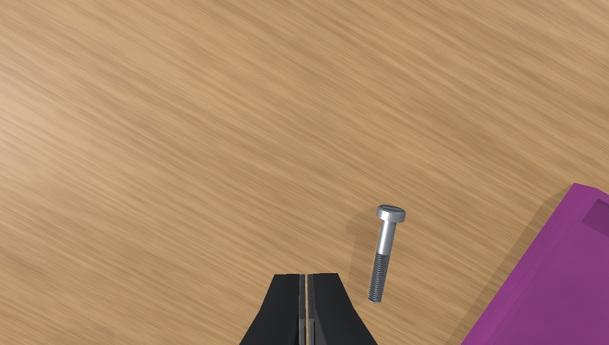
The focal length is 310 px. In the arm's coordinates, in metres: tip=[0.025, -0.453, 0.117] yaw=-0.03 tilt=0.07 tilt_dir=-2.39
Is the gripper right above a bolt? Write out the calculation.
Bolt: pixel (384, 249)
Going straight down, the gripper lands at: (311, 223)
Error right in the picture ≈ 0.040 m
Error up in the picture ≈ -0.011 m
Picture right, in the arm's axes = (cos(yaw), sin(yaw)) = (cos(-0.03), sin(-0.03)) = (1.000, -0.030)
Picture up, in the arm's axes = (-sin(yaw), cos(yaw)) = (0.030, 1.000)
Move = error right · picture right + error up · picture up = 0.040 · (1.000, -0.030) + (-0.011) · (0.030, 1.000) = (0.040, -0.012) m
Target = tip + move = (0.025, -0.453) + (0.040, -0.012) = (0.065, -0.465) m
Distance to move = √(0.040² + (-0.012)²) = 0.042 m
Lined up (within 0.02 m)? 0.042 ≥ 0.02, so no
